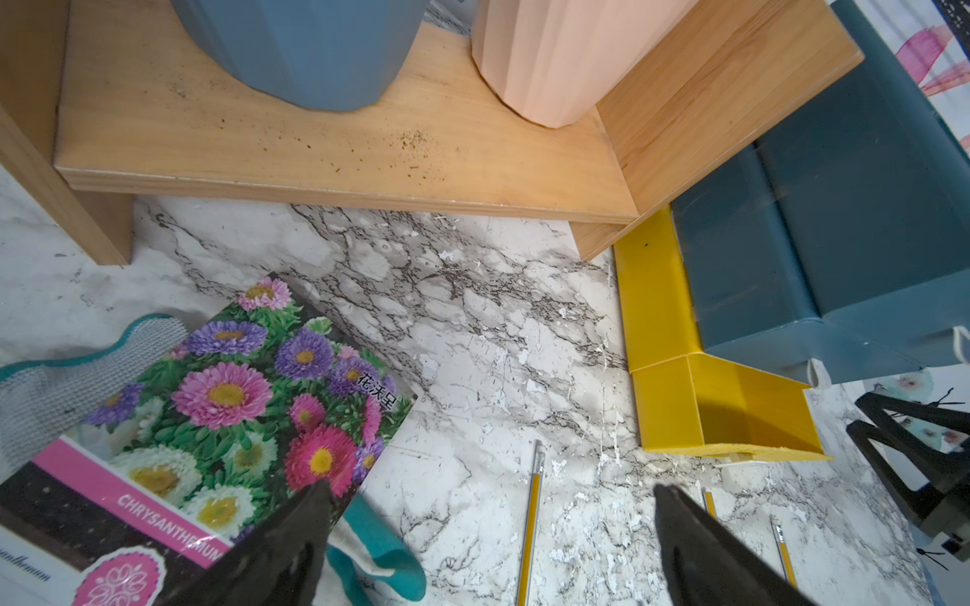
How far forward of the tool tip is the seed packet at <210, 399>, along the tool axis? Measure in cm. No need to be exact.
In the gripper's forward direction, the gap from the tips to the seed packet at <210, 399> measures 6cm.
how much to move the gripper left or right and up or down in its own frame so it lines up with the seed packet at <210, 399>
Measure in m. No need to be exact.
The sideways and vertical offset from the gripper's axis to the seed packet at <210, 399> is 0.13m left and 0.02m down.
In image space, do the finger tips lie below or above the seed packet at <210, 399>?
The finger tips appear below the seed packet at <210, 399> in the image.
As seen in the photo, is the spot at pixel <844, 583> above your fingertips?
No.
